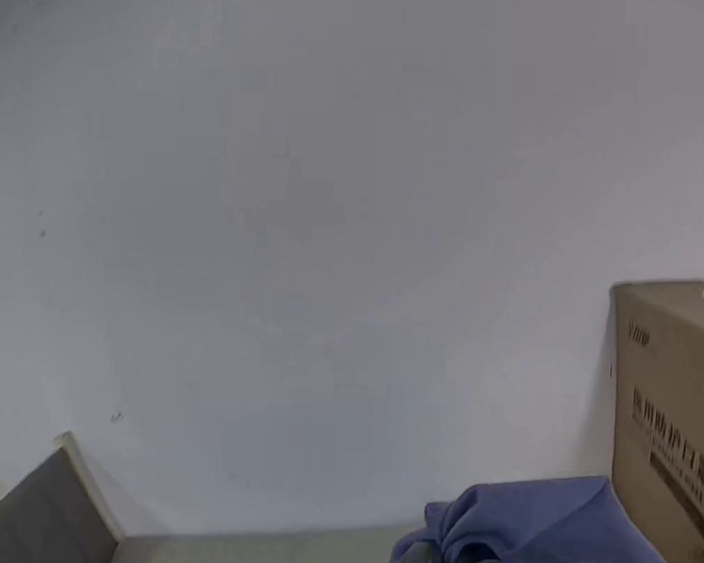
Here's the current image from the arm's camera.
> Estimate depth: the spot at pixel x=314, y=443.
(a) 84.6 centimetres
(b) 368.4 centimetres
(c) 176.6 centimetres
a
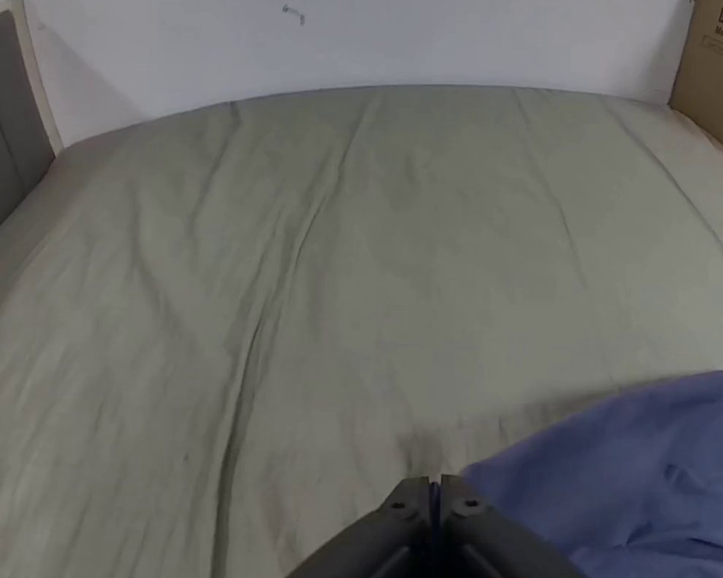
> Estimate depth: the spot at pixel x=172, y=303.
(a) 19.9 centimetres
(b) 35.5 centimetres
b
